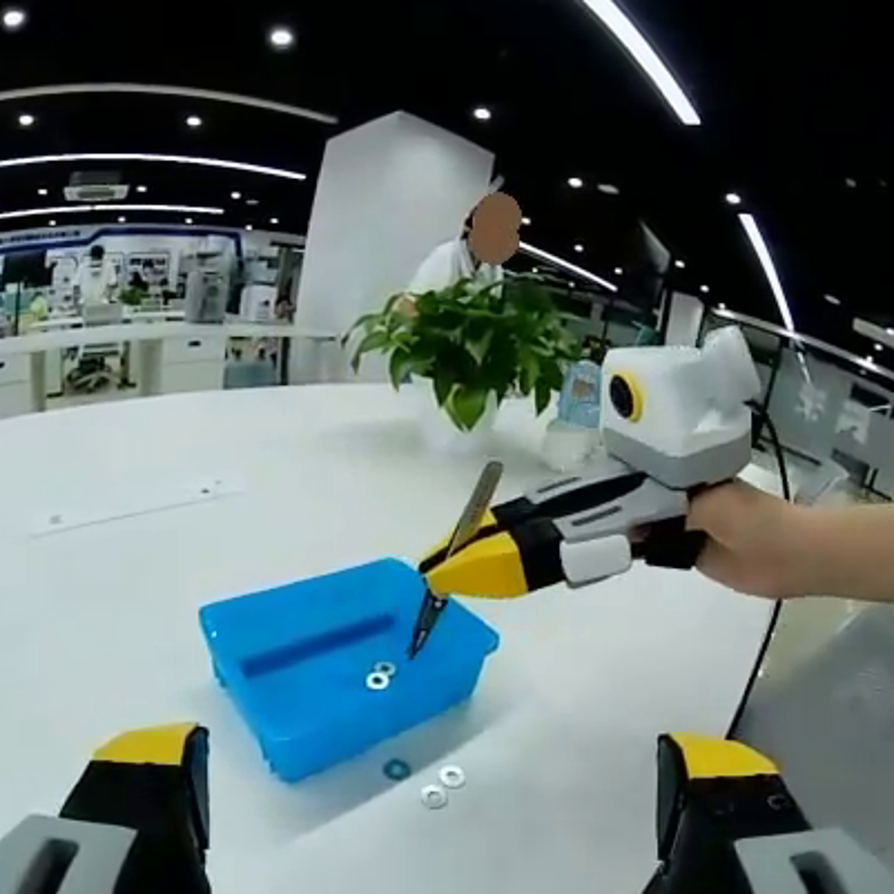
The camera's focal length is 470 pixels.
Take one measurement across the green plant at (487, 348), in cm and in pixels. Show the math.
Physical size ≈ 31.8 cm
Opposite edges: (389, 371), (568, 331)
Size in pixels = √((568 - 389)² + (371 - 331)²) = 183 px
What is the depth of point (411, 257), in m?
2.683
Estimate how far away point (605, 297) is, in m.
4.475
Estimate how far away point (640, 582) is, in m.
0.511
